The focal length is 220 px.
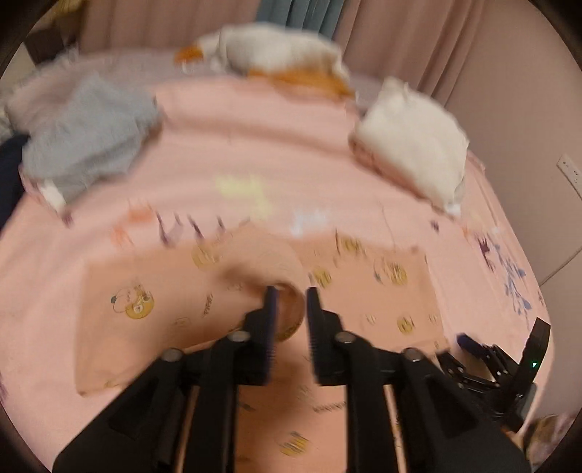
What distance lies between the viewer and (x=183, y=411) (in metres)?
0.050

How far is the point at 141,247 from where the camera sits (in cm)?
20.4

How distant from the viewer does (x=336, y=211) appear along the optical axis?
1.039ft

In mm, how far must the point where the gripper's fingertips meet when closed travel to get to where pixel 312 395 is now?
108

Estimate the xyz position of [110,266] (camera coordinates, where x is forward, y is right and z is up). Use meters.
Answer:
(0.178, -0.193, -0.030)

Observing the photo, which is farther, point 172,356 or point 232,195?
point 232,195

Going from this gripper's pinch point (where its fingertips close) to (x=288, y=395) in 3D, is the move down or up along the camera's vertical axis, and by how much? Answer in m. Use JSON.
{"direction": "down", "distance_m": 0.099}

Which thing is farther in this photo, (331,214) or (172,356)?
(331,214)

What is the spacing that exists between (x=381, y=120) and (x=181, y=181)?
0.362m

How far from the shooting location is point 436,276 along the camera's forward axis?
289mm

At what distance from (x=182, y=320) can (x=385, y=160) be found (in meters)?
0.403

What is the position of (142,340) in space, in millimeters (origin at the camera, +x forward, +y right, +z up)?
(149, -131, -90)

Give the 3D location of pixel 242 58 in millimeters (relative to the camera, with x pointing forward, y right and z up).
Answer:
(479, -141, 520)

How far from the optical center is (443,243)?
0.342m

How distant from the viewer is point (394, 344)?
0.669ft

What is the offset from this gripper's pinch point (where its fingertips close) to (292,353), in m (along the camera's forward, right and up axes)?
(0.051, 0.001, -0.068)

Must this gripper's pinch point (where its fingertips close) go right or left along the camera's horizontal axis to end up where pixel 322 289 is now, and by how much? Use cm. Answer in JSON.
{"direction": "right", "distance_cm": 3.3}

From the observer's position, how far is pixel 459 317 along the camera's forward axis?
25.1 cm

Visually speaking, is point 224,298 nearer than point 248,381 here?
No

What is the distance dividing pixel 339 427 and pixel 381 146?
1.374ft

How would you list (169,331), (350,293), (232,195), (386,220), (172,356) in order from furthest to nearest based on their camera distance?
1. (386,220)
2. (232,195)
3. (350,293)
4. (169,331)
5. (172,356)

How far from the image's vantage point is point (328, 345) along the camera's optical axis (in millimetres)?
78

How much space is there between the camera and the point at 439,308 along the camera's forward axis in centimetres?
25.4

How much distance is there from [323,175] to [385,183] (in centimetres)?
13.6

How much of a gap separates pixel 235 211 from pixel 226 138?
6.96 inches

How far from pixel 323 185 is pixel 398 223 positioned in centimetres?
13.9

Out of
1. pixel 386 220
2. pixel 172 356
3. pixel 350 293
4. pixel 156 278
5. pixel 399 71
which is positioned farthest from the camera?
pixel 399 71
